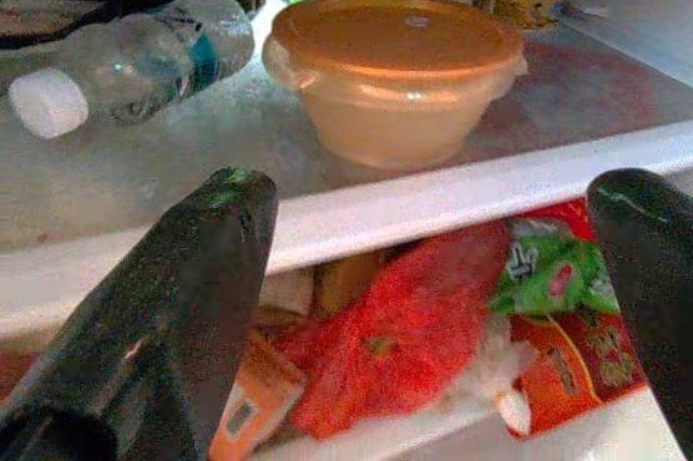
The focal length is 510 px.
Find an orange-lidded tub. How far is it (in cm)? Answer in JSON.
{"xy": [395, 75], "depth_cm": 21.8}
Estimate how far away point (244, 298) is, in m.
0.084
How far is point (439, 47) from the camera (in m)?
0.245
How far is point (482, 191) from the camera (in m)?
0.253
